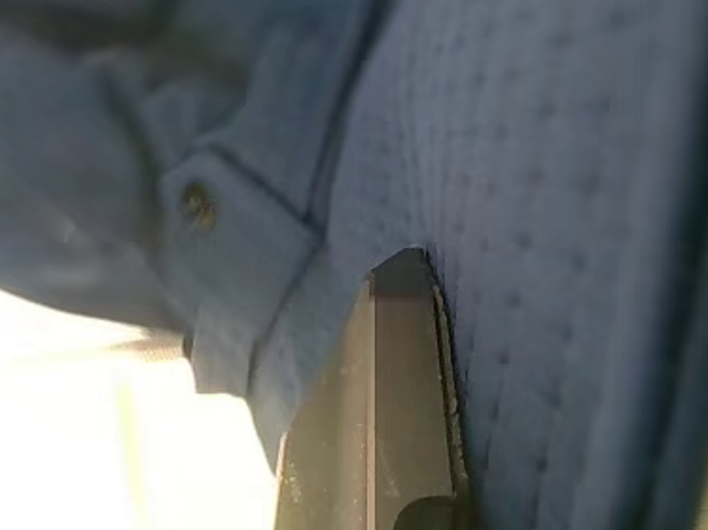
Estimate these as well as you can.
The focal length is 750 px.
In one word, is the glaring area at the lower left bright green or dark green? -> White
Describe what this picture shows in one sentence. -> A close-up of a blue fabric item with a textured surface and a tab with a small round fastener, with a gripper jaw reaching up from the bottom.
From this vantage point, how far off is the point at (557,139)? -> 72 millimetres
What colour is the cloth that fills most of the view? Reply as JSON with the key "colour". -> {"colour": "blue"}
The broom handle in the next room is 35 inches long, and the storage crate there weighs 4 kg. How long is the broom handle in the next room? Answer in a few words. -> 35 inches
